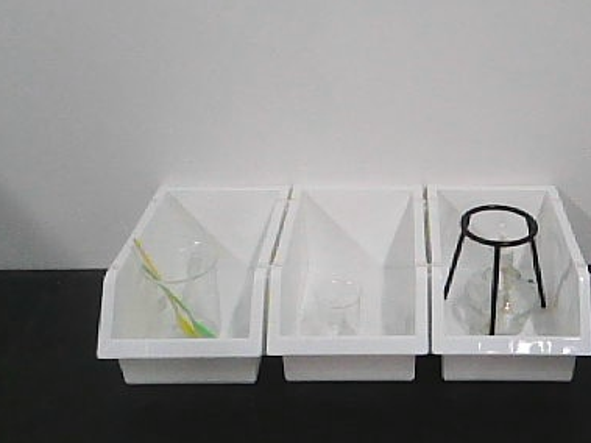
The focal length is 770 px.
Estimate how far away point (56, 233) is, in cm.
94.4
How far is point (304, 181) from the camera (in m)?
0.910
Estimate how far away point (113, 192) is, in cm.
92.2
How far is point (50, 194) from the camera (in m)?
0.922
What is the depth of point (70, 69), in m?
0.859
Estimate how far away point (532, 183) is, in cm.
90.9
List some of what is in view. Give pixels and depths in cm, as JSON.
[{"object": "clear glass flask", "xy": [516, 283], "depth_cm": 82.6}, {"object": "clear glass beaker", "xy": [187, 265], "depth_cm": 92.2}, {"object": "yellow green stirring rod", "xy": [191, 326], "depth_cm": 83.2}, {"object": "small clear glass dish", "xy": [343, 284], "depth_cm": 92.2}, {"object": "black wire tripod stand", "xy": [495, 244], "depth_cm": 92.3}]
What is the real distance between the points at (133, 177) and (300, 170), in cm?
19.9
